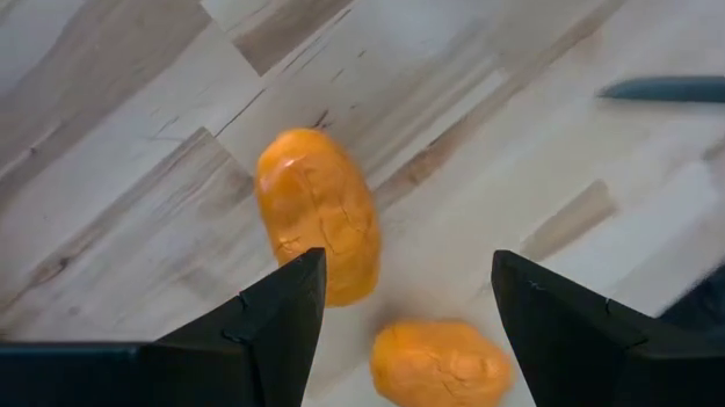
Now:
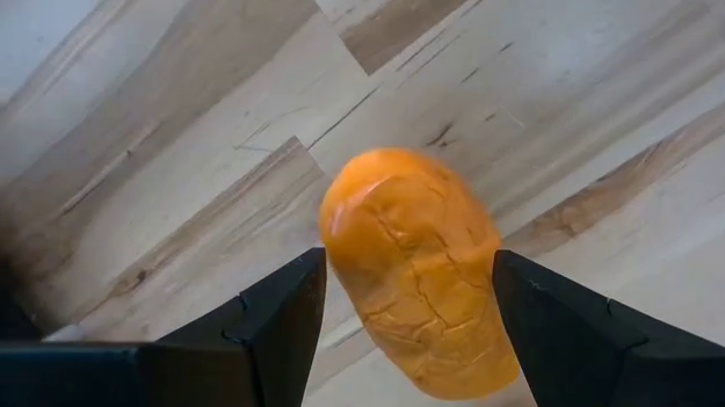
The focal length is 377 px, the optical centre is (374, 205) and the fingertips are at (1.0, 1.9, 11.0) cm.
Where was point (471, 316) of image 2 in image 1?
[351, 249]
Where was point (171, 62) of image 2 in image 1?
[70, 63]
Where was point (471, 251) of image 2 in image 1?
[357, 205]
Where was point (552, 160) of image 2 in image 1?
[400, 132]
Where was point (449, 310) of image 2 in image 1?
[341, 241]
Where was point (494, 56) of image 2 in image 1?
[355, 60]
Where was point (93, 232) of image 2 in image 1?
[0, 230]
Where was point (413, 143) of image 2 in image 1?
[301, 126]
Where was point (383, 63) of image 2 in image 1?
[271, 65]
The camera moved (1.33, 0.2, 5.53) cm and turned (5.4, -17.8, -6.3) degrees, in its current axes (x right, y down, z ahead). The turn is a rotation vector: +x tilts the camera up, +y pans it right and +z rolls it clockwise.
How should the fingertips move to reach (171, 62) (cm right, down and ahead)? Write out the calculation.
In image 1: (70, 63)
Lens distortion: small
Without the rotation = (70, 63) rotated by (-5.4, 17.8, 6.3) degrees = (246, 101)
Disparity in x = 246 − 171 = 75 px
Pixels from centre = 246 − 374 = -128 px
Depth = (focal length × move right − pixels from centre × move ahead) / disparity = (377 × 1.33 − (-128) × 5.53) / 75 = (501.41 − (-707.84)) / 75 = 1209.25 / 75 = 16.1 cm
Right of the camera ≈ -8.8 cm
Down from the camera ≈ -6.2 cm
From the fingertips = (right, down, depth) − fingertips = (-8.8, -6.2, 16.1) − (1.0, 1.9, 11.0) = (-9.8, -8.1, 5.1) cm
Between the fingers? no
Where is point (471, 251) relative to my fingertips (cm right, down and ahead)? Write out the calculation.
In image 1: (357, 205)
Lens distortion: small
Without the rotation = (357, 205) rotated by (-5.4, 17.8, 6.3) degrees = (475, 246)
Disparity in y = 246 − 251 = -5 px, too small to triangulate
Estimated depth ≈ 11.7 cm
Right of the camera = (x − centre x) × depth / focal length = (471 − 374) × 11.7 / 377 = 3.0 cm
Down from the camera = (y − centre y) × depth / focal length = (251 − 205) × 11.7 / 377 = 1.4 cm
From the fingertips = (right, down, depth) − fingertips = (3.0, 1.4, 11.7) − (1.0, 1.9, 11.0) = (2.0, -0.5, 0.7) cm
Between the fingers? maybe
